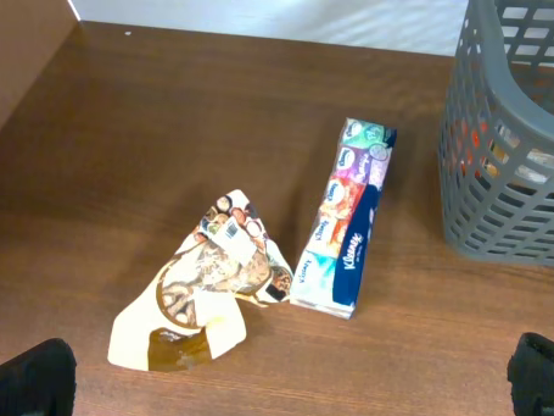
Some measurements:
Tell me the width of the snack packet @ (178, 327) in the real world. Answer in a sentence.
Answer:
In reality, the snack packet @ (178, 327) is 0.117 m wide.
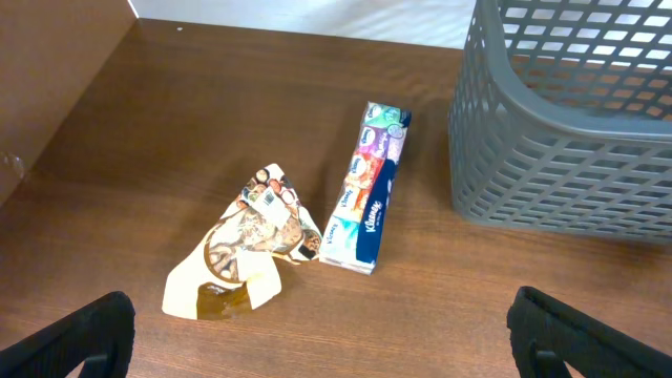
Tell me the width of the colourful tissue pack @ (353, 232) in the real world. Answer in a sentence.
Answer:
In reality, the colourful tissue pack @ (353, 232) is 0.065 m wide.
